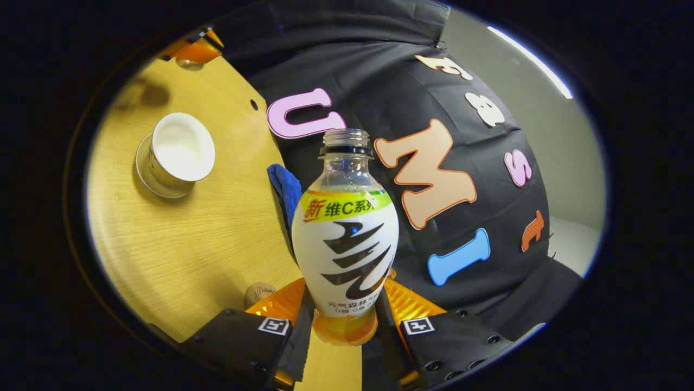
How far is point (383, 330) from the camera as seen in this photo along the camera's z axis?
2.72 inches

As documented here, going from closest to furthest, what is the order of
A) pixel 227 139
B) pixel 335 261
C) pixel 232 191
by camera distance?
pixel 335 261 → pixel 232 191 → pixel 227 139

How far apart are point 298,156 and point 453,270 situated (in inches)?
33.88

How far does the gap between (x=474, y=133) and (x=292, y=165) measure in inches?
33.45

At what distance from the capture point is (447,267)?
57.7 centimetres

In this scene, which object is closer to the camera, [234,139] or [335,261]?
[335,261]

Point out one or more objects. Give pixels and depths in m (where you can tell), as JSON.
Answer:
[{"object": "bottle", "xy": [345, 239], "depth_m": 0.077}, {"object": "light wood-grain table", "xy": [190, 244]}, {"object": "cup", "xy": [176, 149]}]

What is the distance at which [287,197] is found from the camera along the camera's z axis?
0.447 m

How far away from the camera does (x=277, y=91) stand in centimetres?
65.8

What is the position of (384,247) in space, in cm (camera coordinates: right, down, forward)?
(1.9, 2.7, 8.4)

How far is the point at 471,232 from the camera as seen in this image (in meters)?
0.574

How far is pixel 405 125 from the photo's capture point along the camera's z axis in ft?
2.076

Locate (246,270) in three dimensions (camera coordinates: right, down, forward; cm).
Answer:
(-16.5, 13.2, 23.2)

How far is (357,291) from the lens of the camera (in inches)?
3.37

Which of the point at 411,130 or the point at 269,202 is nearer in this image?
the point at 269,202

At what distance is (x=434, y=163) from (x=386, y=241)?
617 millimetres

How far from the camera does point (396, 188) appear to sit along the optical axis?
62.2 centimetres

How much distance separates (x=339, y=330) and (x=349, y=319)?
0.023 m
